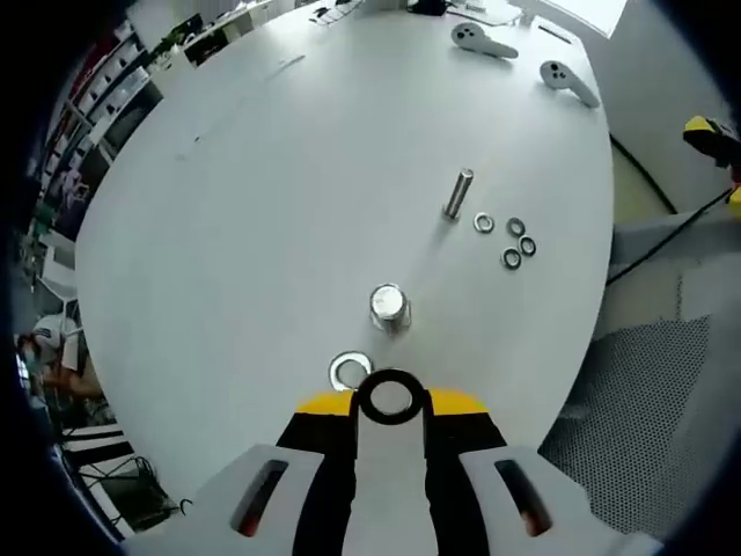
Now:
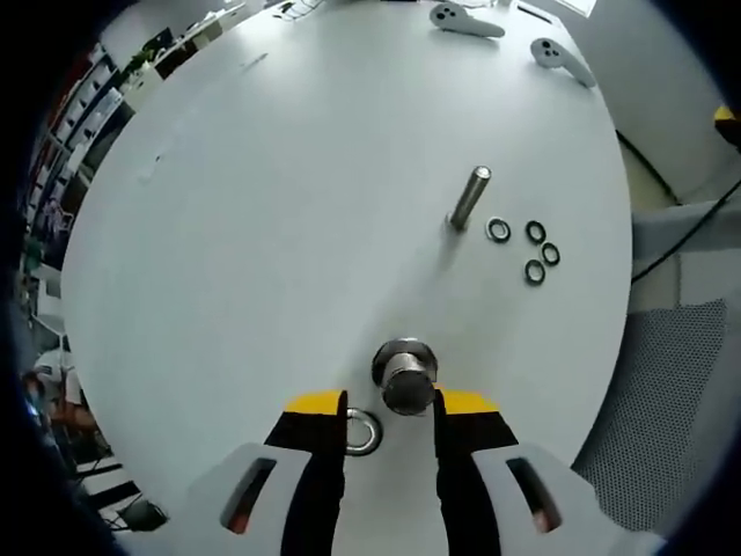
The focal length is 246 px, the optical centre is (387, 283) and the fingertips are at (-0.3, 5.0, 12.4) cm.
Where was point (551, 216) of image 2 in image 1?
[533, 216]
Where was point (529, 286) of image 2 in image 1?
[506, 271]
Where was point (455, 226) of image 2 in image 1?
[448, 216]
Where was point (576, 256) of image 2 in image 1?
[552, 250]
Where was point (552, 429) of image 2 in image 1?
[521, 416]
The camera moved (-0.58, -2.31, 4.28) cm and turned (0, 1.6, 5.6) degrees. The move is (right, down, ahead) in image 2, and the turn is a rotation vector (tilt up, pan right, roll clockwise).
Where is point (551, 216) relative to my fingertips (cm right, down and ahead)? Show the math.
Same point in image 1: (533, 216)
Lens distortion: too large to triangulate
Depth by eye ≈ 16.8 cm
Right of the camera ≈ 13.8 cm
Down from the camera ≈ -5.7 cm
Offset = (right, down, depth) - fingertips = (13.8, -5.7, 16.8) - (-0.3, 5.0, 12.4) = (14.1, -10.7, 4.4) cm
Between the fingers? no
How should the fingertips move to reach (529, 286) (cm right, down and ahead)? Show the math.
Same point in image 1: (506, 271)
Lens distortion: too large to triangulate
Depth by eye ≈ 15.7 cm
Right of the camera ≈ 10.3 cm
Down from the camera ≈ 0.3 cm
Offset = (right, down, depth) - fingertips = (10.3, 0.3, 15.7) - (-0.3, 5.0, 12.4) = (10.6, -4.7, 3.3) cm
Between the fingers? no
